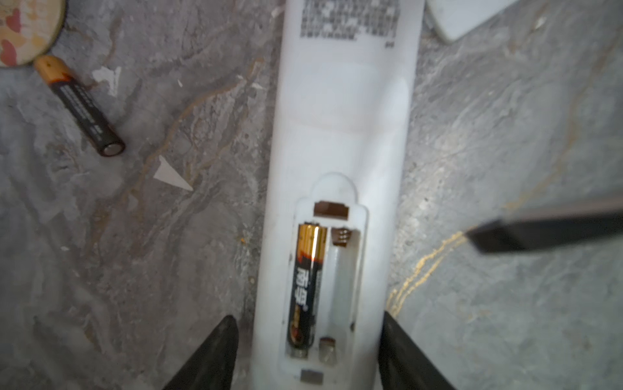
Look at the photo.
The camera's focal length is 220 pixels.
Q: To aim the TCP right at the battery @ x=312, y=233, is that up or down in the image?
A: To face the battery @ x=312, y=233 head-on, the arm should shift in its camera frame up.
